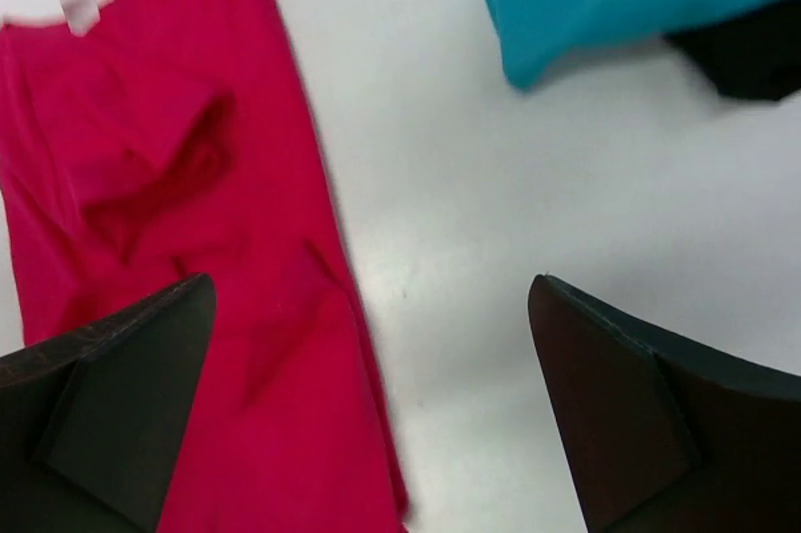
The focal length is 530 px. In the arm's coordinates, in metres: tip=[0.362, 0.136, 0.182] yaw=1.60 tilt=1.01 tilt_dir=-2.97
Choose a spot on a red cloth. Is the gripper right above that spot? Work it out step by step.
Red cloth: pixel (151, 139)
Going straight down, the gripper lands at: (431, 277)
Offset right in the image ≈ -0.190 m
Offset up in the image ≈ 0.095 m
Image right, in the arm's axes = (cos(yaw), sin(yaw)) = (cos(1.60), sin(1.60)) = (-0.029, 1.000)
Image up, in the arm's axes = (-sin(yaw), cos(yaw)) = (-1.000, -0.029)
Move = offset right * image right + offset up * image up = -0.190 * (-0.029, 1.000) + 0.095 * (-1.000, -0.029) = (-0.089, -0.193) m
Goal = tip + move = (0.362, 0.136) + (-0.089, -0.193) = (0.273, -0.057) m
Distance to move = sqrt((-0.089)^2 + (-0.193)^2) = 0.213 m
Lined up (within 0.02 m)? 0.213 >= 0.02, so no
